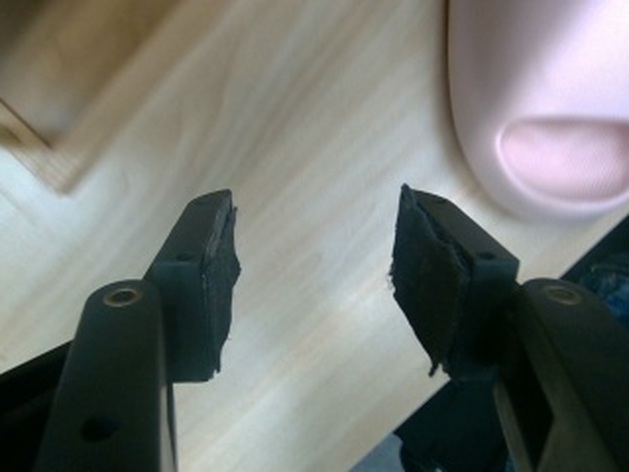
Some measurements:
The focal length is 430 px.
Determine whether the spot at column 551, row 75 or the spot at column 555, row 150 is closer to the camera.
spot at column 551, row 75
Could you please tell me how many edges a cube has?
Twelve edges
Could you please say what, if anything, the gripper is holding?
The gripper is open and isn't holding anything.
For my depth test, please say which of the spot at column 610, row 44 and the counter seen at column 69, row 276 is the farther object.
counter seen at column 69, row 276
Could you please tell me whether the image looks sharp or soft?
Rather soft and slightly blurry
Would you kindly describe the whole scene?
Two dark gripper jaws with rough, worn-looking pads reach over a pale surface with a wood grain. A pale pink object with a rounded end and a recessed opening is at the upper right, and part of a wooden item is at the upper left. The area beyond the surface at the lower right is mostly dark.
